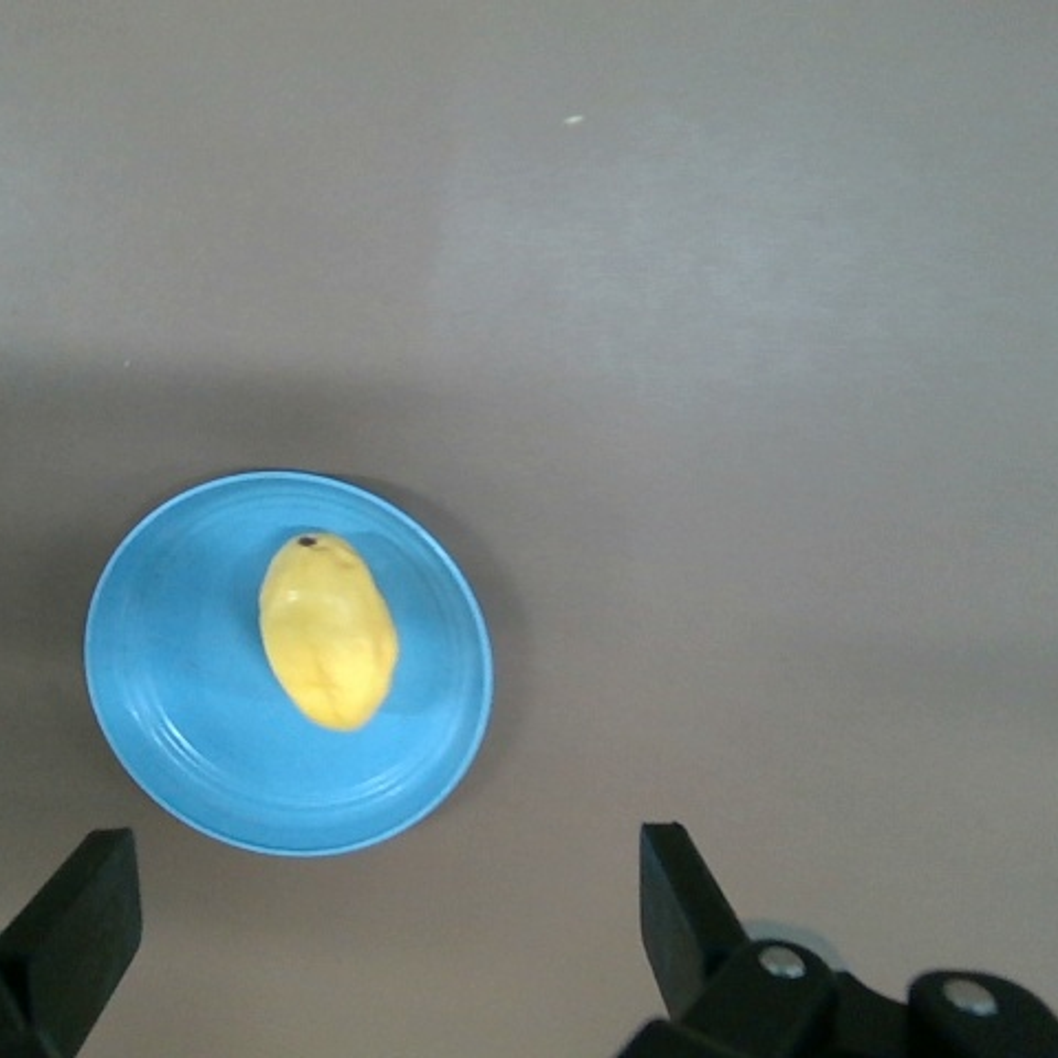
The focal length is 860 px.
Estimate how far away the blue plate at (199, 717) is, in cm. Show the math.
Real size ≈ 19.7 cm
Edge pixels: (87, 663), (490, 663)
Size in pixels = 490 - 87 = 403 px
Distance from the camera = focal length · real size / size in pixels = 860 · 19.7 / 403 = 42.0 cm
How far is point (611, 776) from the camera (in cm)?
43.4
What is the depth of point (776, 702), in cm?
41.9
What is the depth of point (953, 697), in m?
0.412
